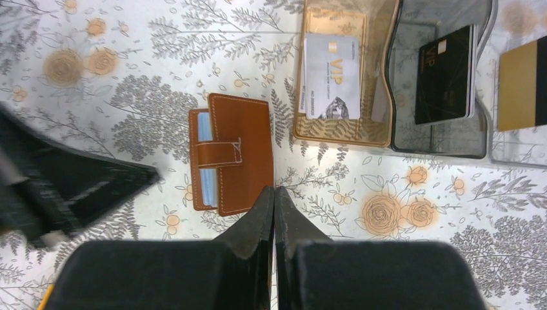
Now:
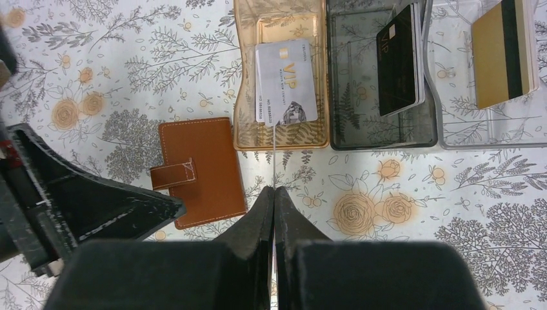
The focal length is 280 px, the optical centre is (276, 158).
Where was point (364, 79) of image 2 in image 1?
[404, 87]
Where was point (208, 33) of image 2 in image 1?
[251, 10]
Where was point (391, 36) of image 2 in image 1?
[440, 51]
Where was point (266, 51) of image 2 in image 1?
[315, 41]
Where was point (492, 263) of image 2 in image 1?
[494, 269]
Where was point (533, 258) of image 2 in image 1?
[526, 266]
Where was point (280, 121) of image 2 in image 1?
[323, 115]
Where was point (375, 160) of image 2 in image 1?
[406, 165]
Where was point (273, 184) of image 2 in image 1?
[305, 177]
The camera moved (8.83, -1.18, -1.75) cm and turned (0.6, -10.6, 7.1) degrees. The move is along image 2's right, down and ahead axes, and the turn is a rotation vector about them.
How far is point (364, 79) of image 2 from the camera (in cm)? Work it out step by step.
Match in image 1: (404, 87)
Lens distortion: small
Corrected for the turn = (404, 87) rotated by (-0.6, 10.6, -7.1) degrees = (461, 62)
Disparity in x = 461 - 364 = 97 px
Pixels from centre = 461 - 276 = 185 px
Depth = (focal length × move right - pixels from centre × move ahead) / disparity = (280 × 8.83 - 185 × (-1.75)) / 97 = (2472.4 - (-323.75)) / 97 = 2796.15 / 97 = 28.8 cm
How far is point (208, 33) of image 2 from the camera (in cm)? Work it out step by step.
Match in image 1: (251, 10)
Lens distortion: small
Corrected for the turn = (251, 10) rotated by (-0.6, 10.6, -7.1) degrees = (285, 15)
Disparity in x = 285 - 208 = 77 px
Pixels from centre = 285 - 276 = 9 px
Depth = (focal length × move right - pixels from centre × move ahead) / disparity = (280 × 8.83 - 9 × (-1.75)) / 77 = (2472.4 - (-15.75)) / 77 = 2488.15 / 77 = 32.3 cm
